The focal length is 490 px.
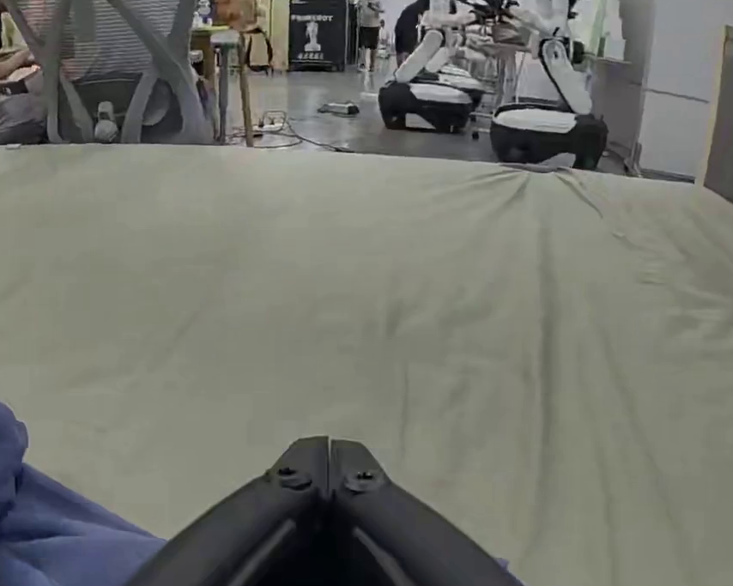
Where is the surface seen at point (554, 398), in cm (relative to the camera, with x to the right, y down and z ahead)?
(14.7, 8.5, 36.4)

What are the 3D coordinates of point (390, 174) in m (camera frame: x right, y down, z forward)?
(0.044, -0.214, 0.867)

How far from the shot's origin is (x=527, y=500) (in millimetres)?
282

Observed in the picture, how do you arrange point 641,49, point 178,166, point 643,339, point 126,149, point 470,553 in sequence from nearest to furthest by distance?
point 470,553 < point 643,339 < point 178,166 < point 126,149 < point 641,49

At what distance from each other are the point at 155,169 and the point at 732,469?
94.8cm

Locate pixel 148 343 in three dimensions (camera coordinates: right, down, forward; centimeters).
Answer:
(-18.6, 4.7, 39.4)

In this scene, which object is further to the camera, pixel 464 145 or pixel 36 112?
pixel 464 145

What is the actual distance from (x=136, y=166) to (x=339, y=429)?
30.16 inches

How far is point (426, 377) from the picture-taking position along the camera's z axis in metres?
0.384

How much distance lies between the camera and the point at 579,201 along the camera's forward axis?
786 mm

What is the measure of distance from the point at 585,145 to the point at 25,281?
9.031 ft

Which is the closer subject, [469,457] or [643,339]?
[469,457]

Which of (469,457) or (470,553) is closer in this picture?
(470,553)

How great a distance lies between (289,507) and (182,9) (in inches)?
45.55

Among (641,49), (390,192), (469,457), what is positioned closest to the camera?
(469,457)

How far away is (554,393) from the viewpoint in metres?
0.369

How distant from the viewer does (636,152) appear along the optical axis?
2652mm

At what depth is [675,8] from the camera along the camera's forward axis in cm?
211.8

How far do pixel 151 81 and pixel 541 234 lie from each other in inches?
38.67

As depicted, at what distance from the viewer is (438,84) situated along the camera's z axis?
11.453 ft

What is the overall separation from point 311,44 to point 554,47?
4737 millimetres

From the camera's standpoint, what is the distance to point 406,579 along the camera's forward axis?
6.9cm

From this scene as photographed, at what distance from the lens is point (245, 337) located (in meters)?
0.415
